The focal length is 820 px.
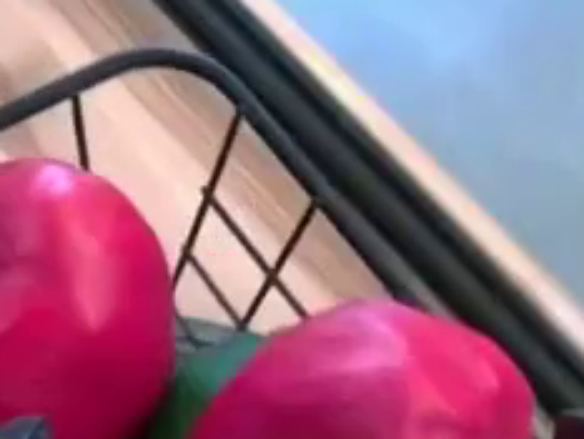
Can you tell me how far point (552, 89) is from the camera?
5.179 ft

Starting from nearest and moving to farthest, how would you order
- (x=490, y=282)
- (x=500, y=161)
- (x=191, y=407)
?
(x=191, y=407) → (x=490, y=282) → (x=500, y=161)

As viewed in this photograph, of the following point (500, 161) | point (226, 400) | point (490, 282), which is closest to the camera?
point (226, 400)

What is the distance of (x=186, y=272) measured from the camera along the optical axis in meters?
0.308

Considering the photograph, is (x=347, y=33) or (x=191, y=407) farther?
(x=347, y=33)

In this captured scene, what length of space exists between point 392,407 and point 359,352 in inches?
0.47

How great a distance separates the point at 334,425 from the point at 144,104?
0.245m

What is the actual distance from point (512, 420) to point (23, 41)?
28.2 centimetres

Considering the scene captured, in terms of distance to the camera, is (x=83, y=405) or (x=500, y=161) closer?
(x=83, y=405)

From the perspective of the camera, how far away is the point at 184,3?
0.356 meters

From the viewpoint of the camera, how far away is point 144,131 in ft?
1.111

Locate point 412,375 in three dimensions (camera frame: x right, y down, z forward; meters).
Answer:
(0.019, 0.025, 0.129)

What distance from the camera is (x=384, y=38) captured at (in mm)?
1558

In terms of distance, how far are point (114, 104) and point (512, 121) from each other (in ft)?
4.165

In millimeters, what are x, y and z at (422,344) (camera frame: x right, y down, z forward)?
(22, 21, 137)

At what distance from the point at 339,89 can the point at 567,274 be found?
1.123 m

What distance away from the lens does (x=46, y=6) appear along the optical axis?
0.360 meters

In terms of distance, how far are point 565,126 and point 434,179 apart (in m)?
1.286

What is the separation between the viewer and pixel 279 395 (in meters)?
0.132

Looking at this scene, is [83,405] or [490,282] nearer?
[83,405]

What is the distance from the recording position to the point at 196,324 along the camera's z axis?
0.292 meters

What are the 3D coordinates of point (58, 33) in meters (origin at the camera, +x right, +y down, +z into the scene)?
(-0.102, -0.080, 0.354)

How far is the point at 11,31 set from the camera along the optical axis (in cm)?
35.0
